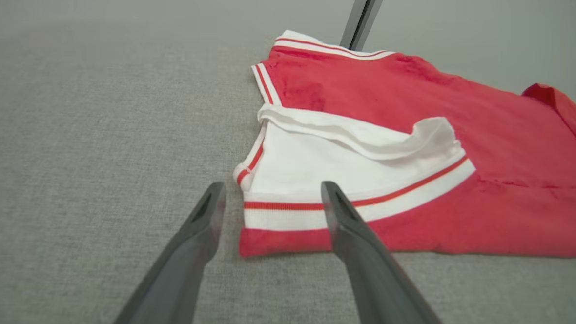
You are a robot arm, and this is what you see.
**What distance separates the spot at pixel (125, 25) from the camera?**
Roughly 30.0 cm

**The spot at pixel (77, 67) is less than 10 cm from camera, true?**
No

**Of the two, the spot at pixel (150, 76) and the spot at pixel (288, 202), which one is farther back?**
The spot at pixel (150, 76)

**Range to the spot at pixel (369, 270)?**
Roughly 6.7 cm

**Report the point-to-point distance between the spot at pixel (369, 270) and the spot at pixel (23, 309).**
Roughly 14.6 cm

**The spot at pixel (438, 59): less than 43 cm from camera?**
No

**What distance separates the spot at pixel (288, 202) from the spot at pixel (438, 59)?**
Roughly 80.3 cm

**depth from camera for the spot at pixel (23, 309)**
Roughly 9.1 cm

